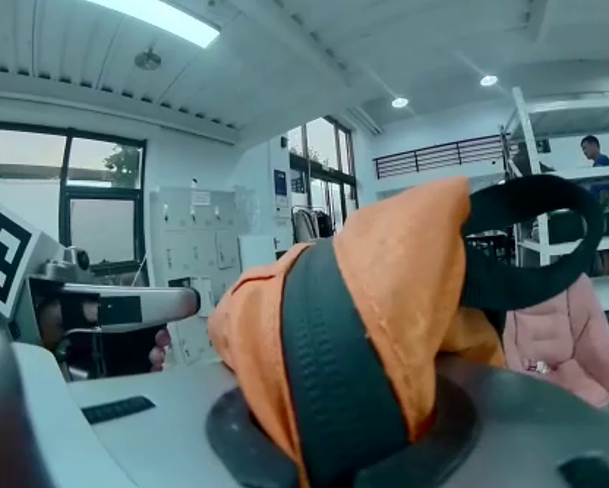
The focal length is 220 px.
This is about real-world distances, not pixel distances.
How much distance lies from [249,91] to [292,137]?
234.8 cm

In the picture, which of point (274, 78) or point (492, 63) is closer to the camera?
point (492, 63)

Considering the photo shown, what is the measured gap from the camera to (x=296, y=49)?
139.1cm

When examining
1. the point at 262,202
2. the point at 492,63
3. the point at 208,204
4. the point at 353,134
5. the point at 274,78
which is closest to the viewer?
the point at 492,63

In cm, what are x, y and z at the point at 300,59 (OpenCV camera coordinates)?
(-10.1, -167.9, 165.8)

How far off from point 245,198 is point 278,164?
1224 millimetres

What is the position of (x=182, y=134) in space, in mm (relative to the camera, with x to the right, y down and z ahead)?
(-1605, -1354, 2532)

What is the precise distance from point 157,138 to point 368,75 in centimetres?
246.2

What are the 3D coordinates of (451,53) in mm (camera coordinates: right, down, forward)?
(1216, -1681, 1249)

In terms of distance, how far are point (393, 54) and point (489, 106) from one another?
5583 mm

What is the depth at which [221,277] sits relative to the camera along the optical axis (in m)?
2.500

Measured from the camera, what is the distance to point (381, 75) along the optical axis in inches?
66.10

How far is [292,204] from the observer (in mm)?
4043

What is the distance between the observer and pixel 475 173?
15.897 ft

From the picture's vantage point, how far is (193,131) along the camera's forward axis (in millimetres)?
2533

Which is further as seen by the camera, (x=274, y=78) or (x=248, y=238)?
(x=248, y=238)

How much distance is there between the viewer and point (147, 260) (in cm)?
229.3

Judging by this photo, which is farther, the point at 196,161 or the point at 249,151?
the point at 249,151

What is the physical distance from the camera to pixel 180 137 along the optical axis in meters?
2.520

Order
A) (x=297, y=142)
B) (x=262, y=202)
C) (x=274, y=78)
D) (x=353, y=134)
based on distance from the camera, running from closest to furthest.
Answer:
(x=274, y=78) → (x=262, y=202) → (x=297, y=142) → (x=353, y=134)

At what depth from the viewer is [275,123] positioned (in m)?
2.607

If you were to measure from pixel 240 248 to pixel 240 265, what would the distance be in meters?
0.213

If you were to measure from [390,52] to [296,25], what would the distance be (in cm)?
89.8
